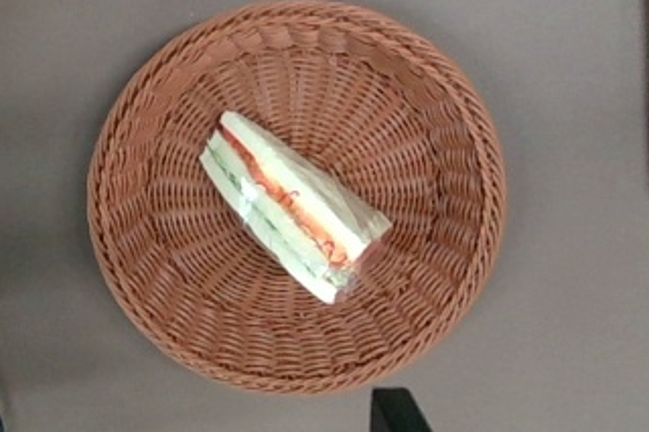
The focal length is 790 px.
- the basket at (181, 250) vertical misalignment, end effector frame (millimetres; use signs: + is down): 106
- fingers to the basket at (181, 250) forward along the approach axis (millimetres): 436
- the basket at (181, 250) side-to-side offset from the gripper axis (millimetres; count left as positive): 35
